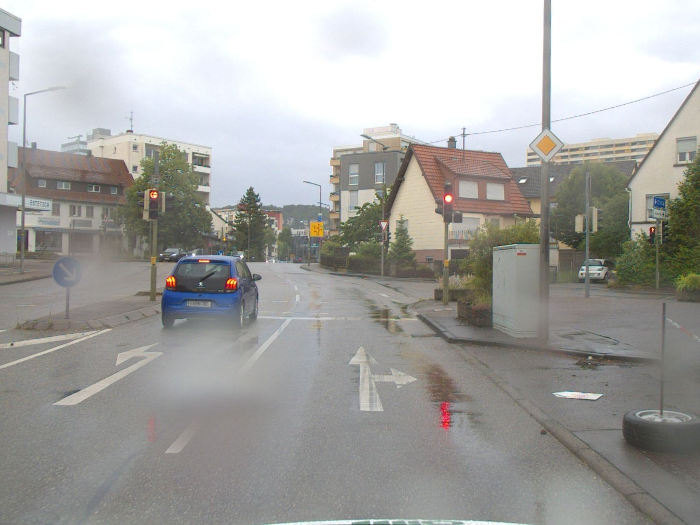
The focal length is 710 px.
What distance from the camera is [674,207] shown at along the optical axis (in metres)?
35.5

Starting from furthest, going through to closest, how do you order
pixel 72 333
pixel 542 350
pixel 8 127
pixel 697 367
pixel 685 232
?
pixel 8 127
pixel 685 232
pixel 72 333
pixel 542 350
pixel 697 367

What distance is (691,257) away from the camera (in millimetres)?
34066

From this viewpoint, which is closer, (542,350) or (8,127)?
(542,350)

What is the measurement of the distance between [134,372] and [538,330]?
6537 millimetres

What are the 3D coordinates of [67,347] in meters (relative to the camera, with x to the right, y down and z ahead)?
(-4.55, 1.31, 11.51)

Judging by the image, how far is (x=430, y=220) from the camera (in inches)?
1950

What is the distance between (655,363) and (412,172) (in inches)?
1683

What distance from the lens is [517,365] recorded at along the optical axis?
9.51 m

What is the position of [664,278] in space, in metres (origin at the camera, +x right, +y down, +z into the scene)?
(15.77, 0.75, 34.95)

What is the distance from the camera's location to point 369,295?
26483 mm

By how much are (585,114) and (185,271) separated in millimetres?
8061

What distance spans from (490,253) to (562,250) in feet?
148

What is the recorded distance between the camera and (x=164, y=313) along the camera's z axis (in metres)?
17.2

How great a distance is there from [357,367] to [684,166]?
3354cm

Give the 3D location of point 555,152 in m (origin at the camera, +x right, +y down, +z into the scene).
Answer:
(3.38, -1.72, 11.50)

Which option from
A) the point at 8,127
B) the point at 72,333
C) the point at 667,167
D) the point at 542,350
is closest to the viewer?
the point at 542,350

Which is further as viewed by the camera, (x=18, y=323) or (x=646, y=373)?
(x=18, y=323)

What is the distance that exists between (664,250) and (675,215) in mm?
1782

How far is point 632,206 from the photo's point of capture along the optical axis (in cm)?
3907

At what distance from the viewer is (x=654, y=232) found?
1381 inches

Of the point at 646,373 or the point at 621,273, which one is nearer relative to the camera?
the point at 646,373

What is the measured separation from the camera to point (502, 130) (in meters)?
11.7
